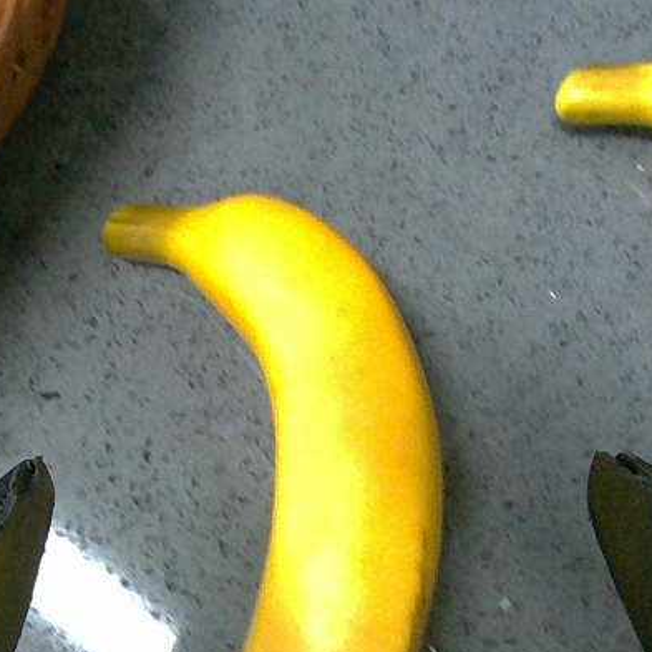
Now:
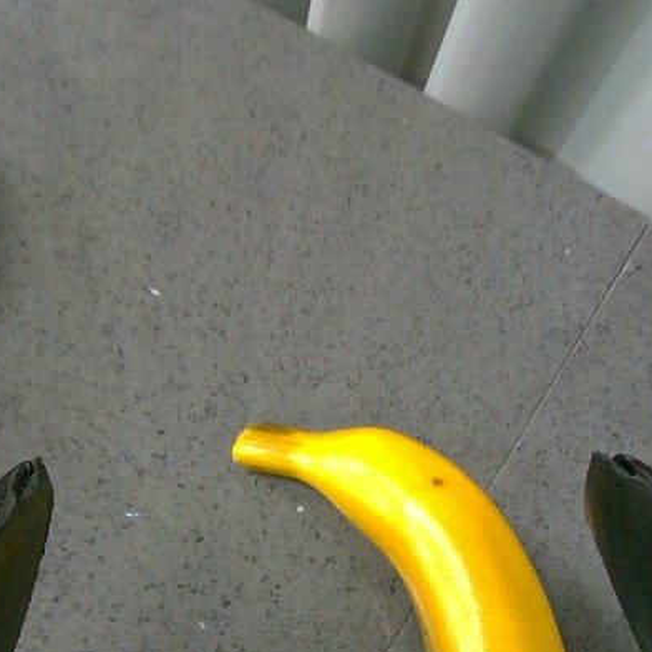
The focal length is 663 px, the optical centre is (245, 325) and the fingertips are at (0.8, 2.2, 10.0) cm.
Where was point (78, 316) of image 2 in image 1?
[322, 3]
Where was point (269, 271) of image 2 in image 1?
out of view
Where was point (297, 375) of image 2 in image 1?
[602, 27]
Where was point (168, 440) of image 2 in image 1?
[463, 114]
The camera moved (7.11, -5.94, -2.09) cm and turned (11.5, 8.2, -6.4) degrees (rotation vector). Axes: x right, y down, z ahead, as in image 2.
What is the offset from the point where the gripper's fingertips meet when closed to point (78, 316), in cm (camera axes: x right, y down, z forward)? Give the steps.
In image 1: (322, 3)
Lens distortion: small
Without the rotation = (322, 3) rotated by (-11.5, -8.2, 6.4) degrees = (250, 161)
Disparity in x = 250 - 78 = 172 px
Pixels from centre = 250 - 245 = 5 px
Depth = (focal length × move right - pixels from centre × move ahead) / disparity = (663 × 7.11 - 5 × (-2.09)) / 172 = (4713.93 - (-10.45)) / 172 = 4724.38 / 172 = 27.5 cm
Right of the camera = (x - centre x) × depth / focal length = (78 - 245) × 27.5 / 663 = -6.9 cm
Down from the camera = (y - centre y) × depth / focal length = (316 - 325) × 27.5 / 663 = -0.4 cm
Offset = (right, down, depth) - fingertips = (-6.9, -0.4, 27.5) - (0.8, 2.2, 10.0) = (-7.7, -2.6, 17.5) cm
Is that point where the fingertips would close? no
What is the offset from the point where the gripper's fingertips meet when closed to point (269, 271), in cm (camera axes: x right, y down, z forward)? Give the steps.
In image 1: out of view, so can't triangulate
Estimated depth ≈ 29.3 cm
Right of the camera = (x - centre x) × depth / focal length = (269 - 245) × 29.3 / 663 = 1.1 cm
Down from the camera = (y - centre y) × depth / focal length = (271 - 325) × 29.3 / 663 = -2.4 cm
Offset = (right, down, depth) - fingertips = (1.1, -2.4, 29.3) - (0.8, 2.2, 10.0) = (0.3, -4.6, 19.3) cm
Is that point where the fingertips would close? no
